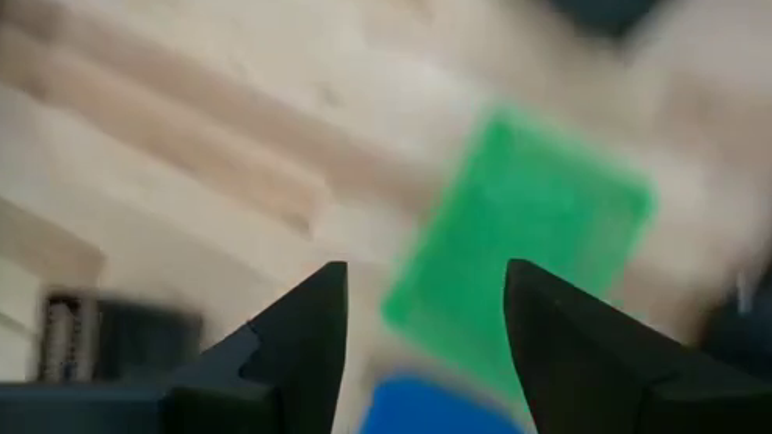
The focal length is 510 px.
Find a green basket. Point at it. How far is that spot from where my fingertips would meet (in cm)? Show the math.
Where the fingertips would meet: at (427, 283), depth ≈ 10.9 cm
Green basket: at (546, 206), depth ≈ 36.5 cm
Forward = object depth - fingertip depth = 36.5 - 10.9 = 25.6 cm
Right of the fingertips ≈ 11.1 cm
Down from the fingertips ≈ -1.2 cm
Straight-line distance = √(forward² + right² + down²) = √(25.6² + 11.1² + (-1.2)²) = 27.9 cm
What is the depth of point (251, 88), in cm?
38.0
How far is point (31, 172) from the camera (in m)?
0.401
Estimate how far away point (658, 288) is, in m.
0.361
